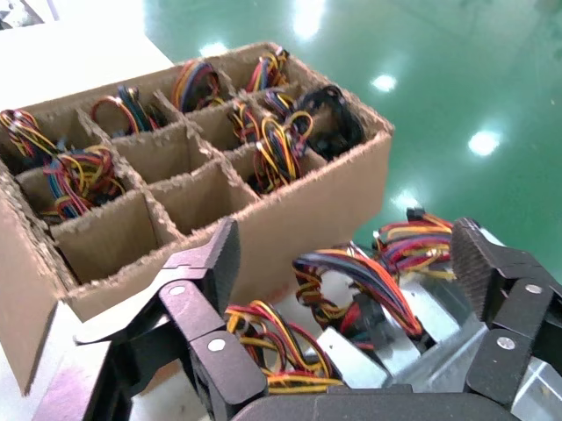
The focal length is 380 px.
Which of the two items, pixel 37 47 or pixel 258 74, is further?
pixel 37 47

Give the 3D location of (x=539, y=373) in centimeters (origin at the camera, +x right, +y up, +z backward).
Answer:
(35.8, -22.6, -49.1)

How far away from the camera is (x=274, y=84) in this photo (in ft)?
1.815

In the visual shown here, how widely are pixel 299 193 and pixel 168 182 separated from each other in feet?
0.444

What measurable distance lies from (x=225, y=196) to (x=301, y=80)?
0.697ft

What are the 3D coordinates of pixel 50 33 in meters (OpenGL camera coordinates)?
(-0.563, 0.435, -1.001)

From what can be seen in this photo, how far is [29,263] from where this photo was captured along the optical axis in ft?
1.058

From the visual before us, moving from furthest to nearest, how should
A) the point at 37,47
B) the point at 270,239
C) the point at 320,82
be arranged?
the point at 37,47 → the point at 320,82 → the point at 270,239

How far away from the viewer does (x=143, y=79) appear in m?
0.502

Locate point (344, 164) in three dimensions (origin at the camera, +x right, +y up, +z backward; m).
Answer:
(0.074, 0.053, -0.436)

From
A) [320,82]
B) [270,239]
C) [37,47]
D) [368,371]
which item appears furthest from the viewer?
[37,47]

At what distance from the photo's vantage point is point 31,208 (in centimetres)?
39.7

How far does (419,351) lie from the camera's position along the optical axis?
14.07 inches

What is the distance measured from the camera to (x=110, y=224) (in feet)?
1.290

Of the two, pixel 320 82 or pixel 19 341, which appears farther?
pixel 320 82

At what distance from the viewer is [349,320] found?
0.374 m

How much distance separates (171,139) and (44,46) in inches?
28.29

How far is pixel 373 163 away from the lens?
1.552 feet

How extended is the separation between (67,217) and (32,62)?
735 mm

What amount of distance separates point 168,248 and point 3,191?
0.155m

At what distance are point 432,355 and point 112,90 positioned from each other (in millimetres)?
473

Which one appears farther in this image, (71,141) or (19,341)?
(71,141)

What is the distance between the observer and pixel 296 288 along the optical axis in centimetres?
51.0
